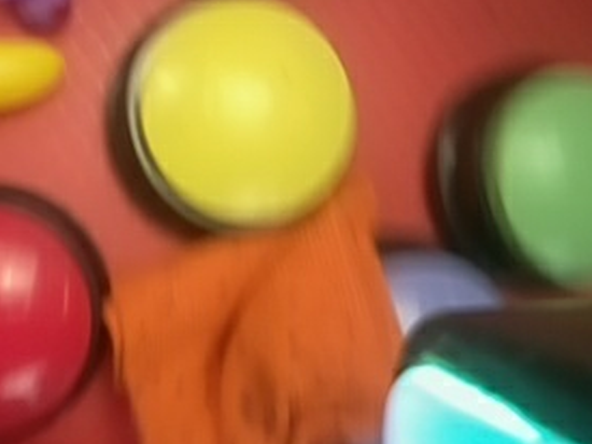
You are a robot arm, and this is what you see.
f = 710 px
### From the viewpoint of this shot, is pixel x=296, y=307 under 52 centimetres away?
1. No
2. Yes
2. Yes

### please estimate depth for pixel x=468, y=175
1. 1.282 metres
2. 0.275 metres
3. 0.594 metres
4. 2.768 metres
2. 0.275 metres

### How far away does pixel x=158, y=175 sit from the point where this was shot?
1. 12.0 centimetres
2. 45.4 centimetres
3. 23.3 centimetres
3. 23.3 centimetres

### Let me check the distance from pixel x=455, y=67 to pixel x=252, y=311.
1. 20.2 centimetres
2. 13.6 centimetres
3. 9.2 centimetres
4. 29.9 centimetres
2. 13.6 centimetres

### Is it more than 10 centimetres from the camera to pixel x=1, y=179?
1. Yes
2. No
1. Yes

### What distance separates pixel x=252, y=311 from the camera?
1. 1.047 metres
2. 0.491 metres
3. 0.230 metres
3. 0.230 metres

